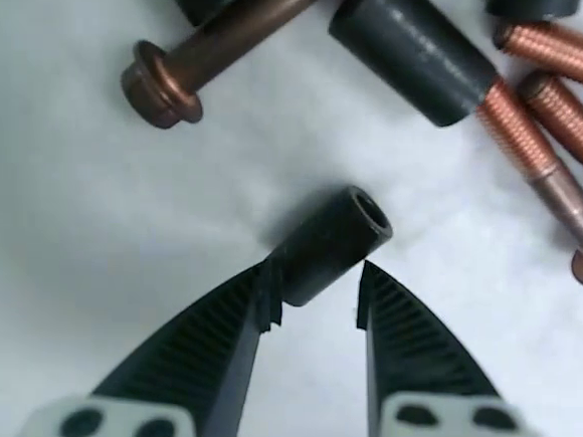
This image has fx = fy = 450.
please estimate depth for pixel 516,95
A: 6 centimeters
B: 10 centimeters
Answer:
B
Which one is farther, camera-wise: pixel 555,436 or pixel 413,123?
A: pixel 413,123
B: pixel 555,436
Answer:
B
Estimate the camera's range to pixel 29,22.
A: 21 centimeters
B: 2 centimeters
C: 10 centimeters
D: 5 centimeters
Answer:
C
Where along the depth axis is pixel 274,415, counting from the camera?
A: 18 centimeters
B: 9 centimeters
Answer:
A
Has pixel 213,38 got more than 20 centimeters of space between it and the camera?
A: Yes
B: No
Answer:
B
If I'm looking through this camera, how far away is pixel 365,190?
A: 6 centimeters
B: 12 centimeters
C: 26 centimeters
Answer:
B
How far apart are pixel 516,95 and pixel 213,38 in real space, point to point?
A: 7 centimeters
B: 15 centimeters
C: 31 centimeters
D: 65 centimeters
Answer:
A
